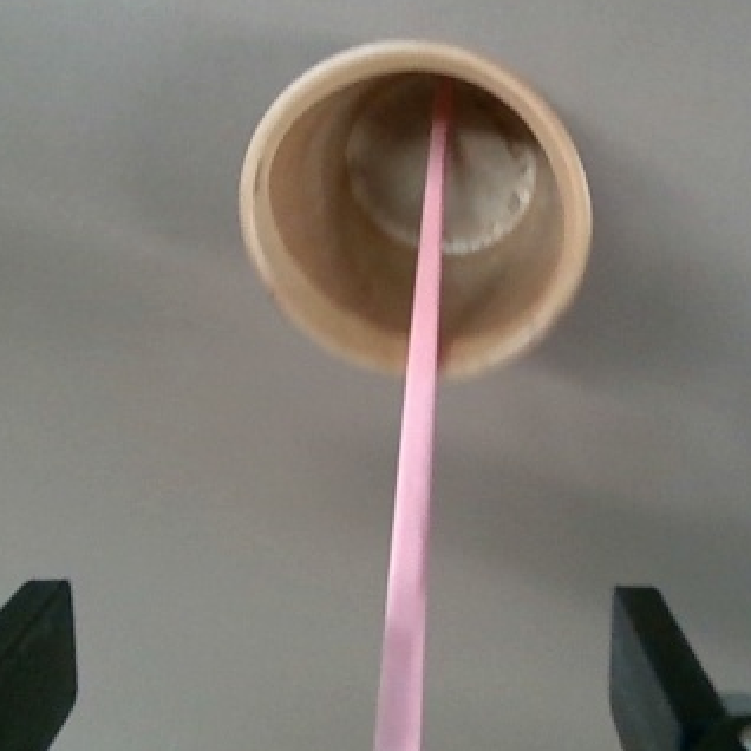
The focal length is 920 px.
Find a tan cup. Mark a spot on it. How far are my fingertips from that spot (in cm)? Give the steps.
Where the fingertips would meet: at (352, 608), depth ≈ 16.4 cm
Tan cup: at (329, 194), depth ≈ 28.2 cm
Ahead = object depth − fingertip depth = 28.2 − 16.4 = 11.8 cm
Right of the fingertips ≈ -1.5 cm
Down from the fingertips ≈ -8.5 cm
Straight-line distance = √(ahead² + right² + down²) = √(11.8² + (-1.5)² + (-8.5)²) = 14.6 cm
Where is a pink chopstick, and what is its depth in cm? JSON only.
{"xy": [402, 648], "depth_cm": 17.1}
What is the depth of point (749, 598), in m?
0.357
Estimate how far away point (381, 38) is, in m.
0.323
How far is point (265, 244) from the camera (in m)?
0.216
